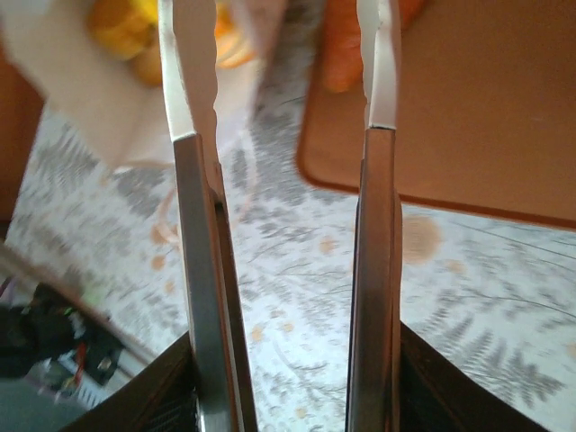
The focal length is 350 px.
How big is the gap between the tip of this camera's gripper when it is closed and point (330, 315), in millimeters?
277

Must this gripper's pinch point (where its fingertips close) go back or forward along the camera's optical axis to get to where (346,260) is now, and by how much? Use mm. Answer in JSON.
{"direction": "forward", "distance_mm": 262}

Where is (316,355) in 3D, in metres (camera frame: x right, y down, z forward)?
(0.028, 0.143, 0.365)

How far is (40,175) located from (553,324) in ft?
2.38

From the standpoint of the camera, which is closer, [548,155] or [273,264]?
[548,155]

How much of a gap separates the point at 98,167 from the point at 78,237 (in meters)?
0.11

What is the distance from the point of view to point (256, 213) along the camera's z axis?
40.6 centimetres

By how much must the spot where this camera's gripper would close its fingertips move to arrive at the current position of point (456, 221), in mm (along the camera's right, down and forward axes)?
(150, -30, 221)

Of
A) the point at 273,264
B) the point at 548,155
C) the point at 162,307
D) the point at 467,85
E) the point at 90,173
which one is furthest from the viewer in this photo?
the point at 90,173

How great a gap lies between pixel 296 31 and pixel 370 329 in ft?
1.33

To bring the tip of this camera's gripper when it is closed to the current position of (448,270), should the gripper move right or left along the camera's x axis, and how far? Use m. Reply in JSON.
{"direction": "right", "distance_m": 0.143}

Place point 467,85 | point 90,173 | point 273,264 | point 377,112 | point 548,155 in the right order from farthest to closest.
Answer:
point 90,173 > point 273,264 > point 467,85 > point 548,155 > point 377,112

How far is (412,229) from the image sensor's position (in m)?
0.33

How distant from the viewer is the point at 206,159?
0.284ft

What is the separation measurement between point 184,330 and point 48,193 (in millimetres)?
354

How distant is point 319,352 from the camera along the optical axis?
363 mm

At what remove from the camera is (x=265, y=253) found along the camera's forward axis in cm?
39.8

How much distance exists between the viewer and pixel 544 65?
0.29m

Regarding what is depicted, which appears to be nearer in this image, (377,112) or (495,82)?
(377,112)

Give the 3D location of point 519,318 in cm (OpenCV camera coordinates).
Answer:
(19.4, 8.3, 29.2)

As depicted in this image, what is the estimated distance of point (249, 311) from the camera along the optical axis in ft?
1.32

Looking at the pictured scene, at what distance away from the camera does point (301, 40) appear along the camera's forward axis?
0.40 m

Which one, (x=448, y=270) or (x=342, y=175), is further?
(x=342, y=175)

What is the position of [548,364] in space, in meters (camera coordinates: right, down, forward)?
(0.210, 0.117, 0.281)

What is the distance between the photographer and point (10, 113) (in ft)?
2.02

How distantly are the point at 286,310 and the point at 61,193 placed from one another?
1.414 feet

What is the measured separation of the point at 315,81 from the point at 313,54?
0.113ft
